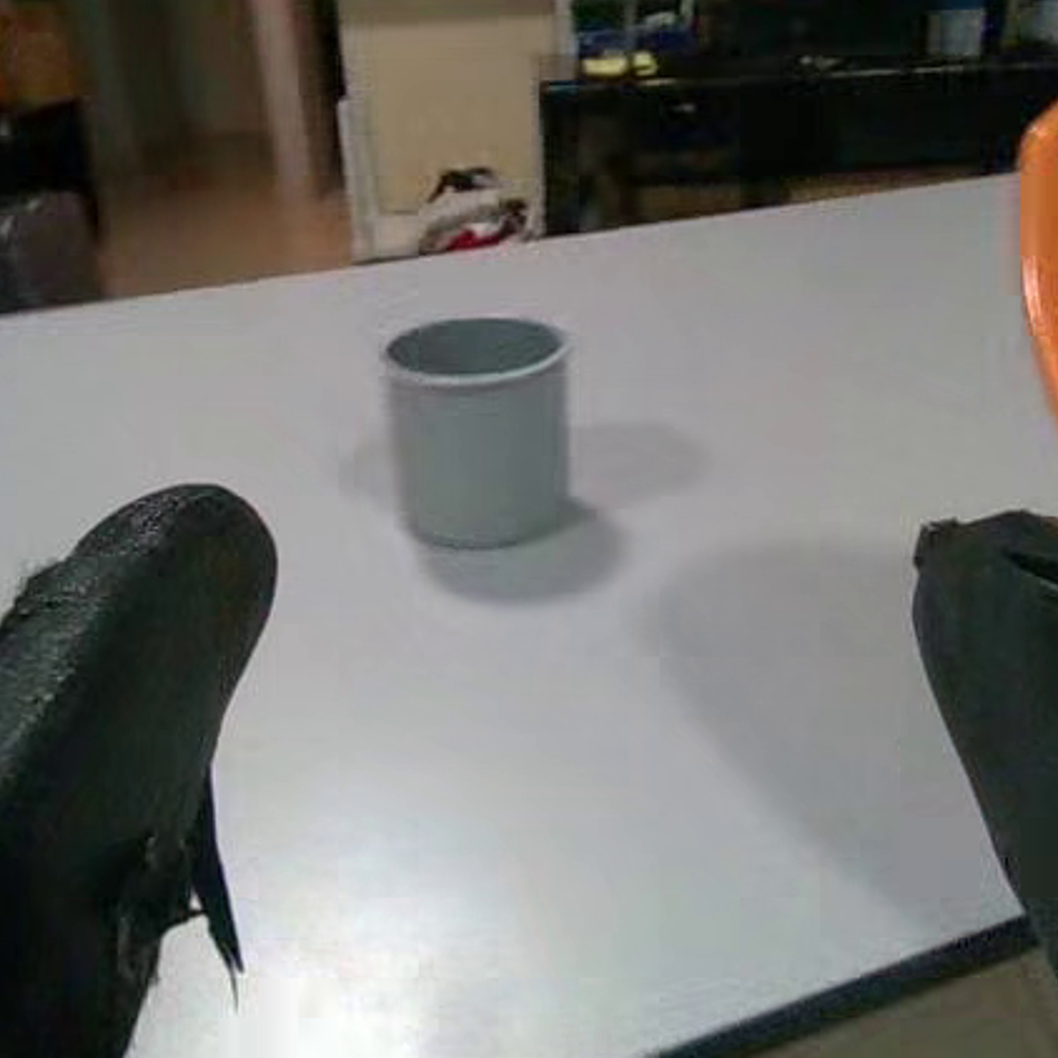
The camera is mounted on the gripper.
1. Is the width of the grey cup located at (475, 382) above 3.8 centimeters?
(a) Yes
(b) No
(a) Yes
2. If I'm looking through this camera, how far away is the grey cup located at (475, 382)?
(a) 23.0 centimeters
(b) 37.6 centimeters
(b) 37.6 centimeters
